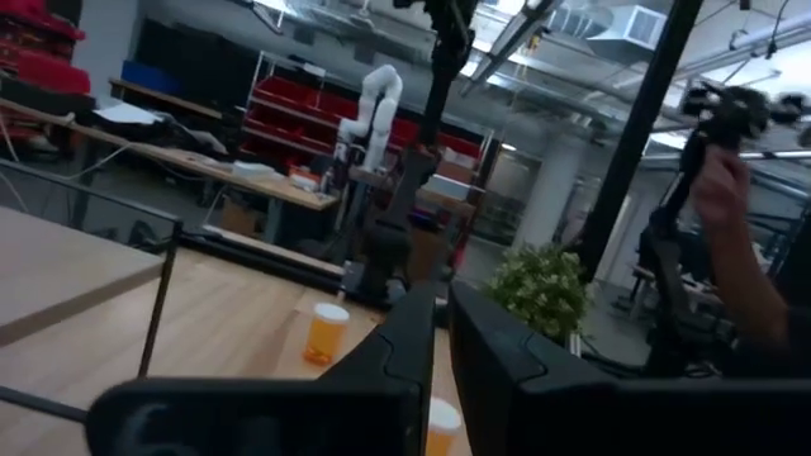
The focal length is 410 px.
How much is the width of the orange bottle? 40 mm
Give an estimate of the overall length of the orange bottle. 76 mm
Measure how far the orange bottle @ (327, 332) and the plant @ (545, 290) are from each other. 327 mm
